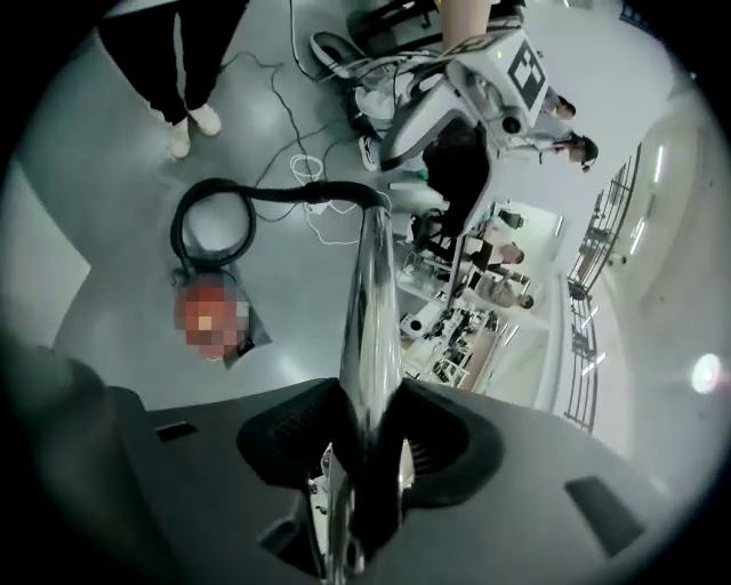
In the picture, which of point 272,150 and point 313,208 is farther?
point 313,208

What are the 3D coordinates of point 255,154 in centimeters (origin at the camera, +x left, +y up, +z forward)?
(62.9, 76.8, 67.4)

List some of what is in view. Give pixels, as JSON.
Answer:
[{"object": "chrome vacuum wand", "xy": [374, 301]}, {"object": "black hose", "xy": [208, 217]}]

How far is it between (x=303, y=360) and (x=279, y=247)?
111.0 cm

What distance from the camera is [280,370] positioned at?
1413mm

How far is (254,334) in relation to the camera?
2.581ft

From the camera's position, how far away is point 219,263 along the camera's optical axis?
733 millimetres

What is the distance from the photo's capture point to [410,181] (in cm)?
162.8

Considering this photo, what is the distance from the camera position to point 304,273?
1.228 m

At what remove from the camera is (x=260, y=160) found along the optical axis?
27.91 inches

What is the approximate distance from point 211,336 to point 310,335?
101.6 centimetres

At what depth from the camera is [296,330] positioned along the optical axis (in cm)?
138.2

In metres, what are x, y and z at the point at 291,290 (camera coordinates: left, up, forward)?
(0.587, 0.043, 1.207)

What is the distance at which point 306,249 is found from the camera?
116.4 cm

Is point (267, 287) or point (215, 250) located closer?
point (215, 250)

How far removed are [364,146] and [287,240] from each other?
905 millimetres

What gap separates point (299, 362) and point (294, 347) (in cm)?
22.4

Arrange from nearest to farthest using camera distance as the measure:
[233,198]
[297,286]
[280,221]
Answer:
[233,198], [280,221], [297,286]
